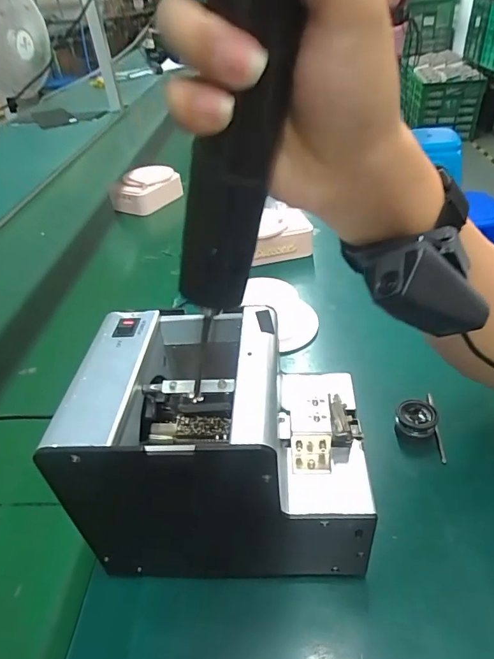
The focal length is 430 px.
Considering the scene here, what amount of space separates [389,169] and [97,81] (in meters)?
2.071

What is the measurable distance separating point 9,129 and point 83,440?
157.8 cm

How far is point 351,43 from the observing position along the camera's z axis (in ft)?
0.493

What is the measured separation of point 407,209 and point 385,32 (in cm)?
7.9

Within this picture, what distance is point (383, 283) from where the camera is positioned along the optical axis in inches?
8.03

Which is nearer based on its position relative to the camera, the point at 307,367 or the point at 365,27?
the point at 365,27

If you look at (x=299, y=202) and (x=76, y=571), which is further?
(x=76, y=571)

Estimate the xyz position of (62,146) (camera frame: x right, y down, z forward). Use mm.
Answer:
(-615, -608, 1536)

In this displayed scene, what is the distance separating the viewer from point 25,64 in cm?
180.0

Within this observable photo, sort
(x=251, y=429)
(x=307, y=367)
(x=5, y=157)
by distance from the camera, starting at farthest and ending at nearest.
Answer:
1. (x=5, y=157)
2. (x=307, y=367)
3. (x=251, y=429)

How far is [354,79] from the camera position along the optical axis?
0.159 metres

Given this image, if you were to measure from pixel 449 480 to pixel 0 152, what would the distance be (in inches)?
66.41

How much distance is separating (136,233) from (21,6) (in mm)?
1395

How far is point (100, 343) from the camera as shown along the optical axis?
29.0 centimetres

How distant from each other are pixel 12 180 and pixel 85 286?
109.7 centimetres

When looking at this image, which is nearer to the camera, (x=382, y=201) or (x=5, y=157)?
(x=382, y=201)

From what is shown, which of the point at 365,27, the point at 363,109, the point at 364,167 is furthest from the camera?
the point at 364,167

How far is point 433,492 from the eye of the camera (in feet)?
1.151

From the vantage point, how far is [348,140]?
180 millimetres

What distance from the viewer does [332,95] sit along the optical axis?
0.164 meters

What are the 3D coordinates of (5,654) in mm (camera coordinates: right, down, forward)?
(-165, 222, 285)

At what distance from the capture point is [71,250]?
0.802 m

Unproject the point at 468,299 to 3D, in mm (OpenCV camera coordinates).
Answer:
(112, -15, 217)
